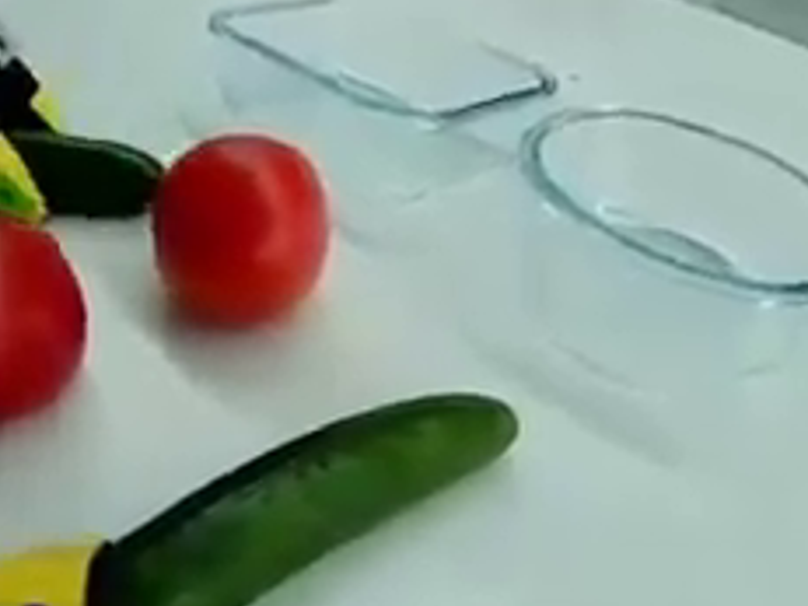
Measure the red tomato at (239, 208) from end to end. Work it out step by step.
True span: about 7.2 cm
Edges: (239, 134), (239, 324)
Span in pixels = 324 - 134 = 190 px
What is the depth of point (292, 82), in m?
0.39
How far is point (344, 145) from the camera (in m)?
0.43
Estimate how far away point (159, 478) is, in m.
0.21
